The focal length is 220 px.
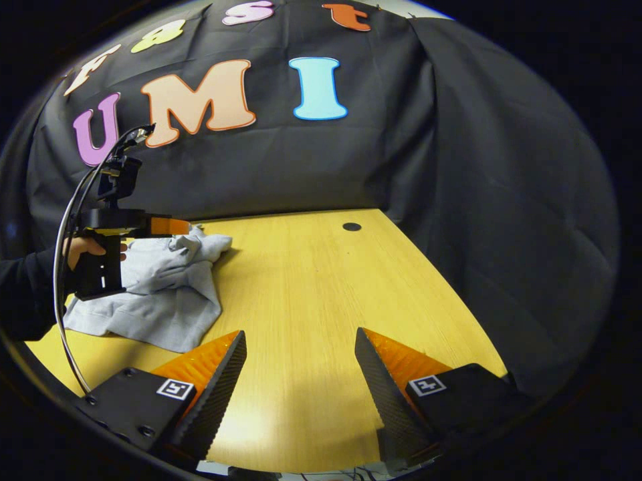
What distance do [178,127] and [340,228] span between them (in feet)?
2.08

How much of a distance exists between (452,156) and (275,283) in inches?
29.39

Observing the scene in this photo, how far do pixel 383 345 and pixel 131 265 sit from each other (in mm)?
565

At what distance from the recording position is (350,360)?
24.9 centimetres

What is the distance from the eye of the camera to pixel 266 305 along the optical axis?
349 millimetres

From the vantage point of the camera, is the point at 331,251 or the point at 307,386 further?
the point at 331,251

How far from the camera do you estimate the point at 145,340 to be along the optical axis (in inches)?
9.18

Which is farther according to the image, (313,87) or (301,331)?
(313,87)

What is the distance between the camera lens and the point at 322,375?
0.23 metres

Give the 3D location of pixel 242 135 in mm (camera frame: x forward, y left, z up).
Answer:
(550, 231, 366)

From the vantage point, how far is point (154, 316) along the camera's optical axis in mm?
279

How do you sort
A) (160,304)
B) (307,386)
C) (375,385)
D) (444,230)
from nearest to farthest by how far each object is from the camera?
1. (375,385)
2. (307,386)
3. (160,304)
4. (444,230)

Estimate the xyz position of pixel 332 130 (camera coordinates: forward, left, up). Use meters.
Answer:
(0.591, -0.044, 0.391)

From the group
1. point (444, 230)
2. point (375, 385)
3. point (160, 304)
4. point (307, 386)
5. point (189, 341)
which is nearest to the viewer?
point (375, 385)

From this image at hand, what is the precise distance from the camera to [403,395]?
6.3 cm

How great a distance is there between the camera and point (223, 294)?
0.37 m

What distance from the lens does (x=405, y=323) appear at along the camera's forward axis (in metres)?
0.30

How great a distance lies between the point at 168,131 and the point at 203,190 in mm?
273

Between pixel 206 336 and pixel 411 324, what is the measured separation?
0.33 meters

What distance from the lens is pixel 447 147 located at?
0.62 metres

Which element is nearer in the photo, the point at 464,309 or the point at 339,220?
the point at 464,309

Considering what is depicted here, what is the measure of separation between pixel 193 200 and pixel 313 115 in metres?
0.50

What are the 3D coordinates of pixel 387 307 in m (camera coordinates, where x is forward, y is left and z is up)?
(0.337, -0.116, -0.128)
